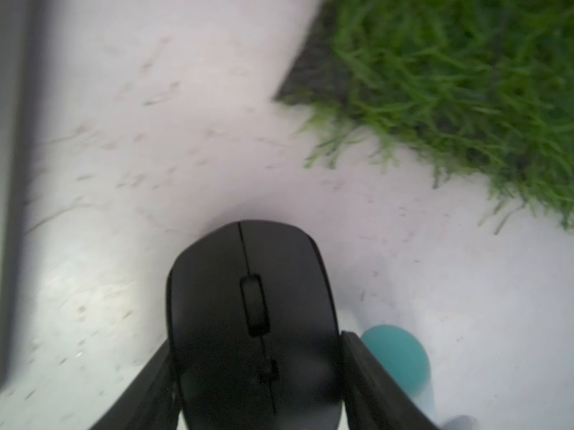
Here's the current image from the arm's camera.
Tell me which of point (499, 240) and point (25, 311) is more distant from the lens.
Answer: Point (499, 240)
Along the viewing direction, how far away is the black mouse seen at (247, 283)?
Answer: 3.0 inches
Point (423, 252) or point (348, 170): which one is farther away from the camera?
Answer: Point (423, 252)
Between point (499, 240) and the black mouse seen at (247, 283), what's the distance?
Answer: 5.3 inches
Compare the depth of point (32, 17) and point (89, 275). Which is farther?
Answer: Point (89, 275)
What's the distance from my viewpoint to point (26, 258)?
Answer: 2.7 inches
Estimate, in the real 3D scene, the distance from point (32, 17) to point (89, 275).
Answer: 2.8 inches
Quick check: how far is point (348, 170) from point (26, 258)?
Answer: 4.5 inches
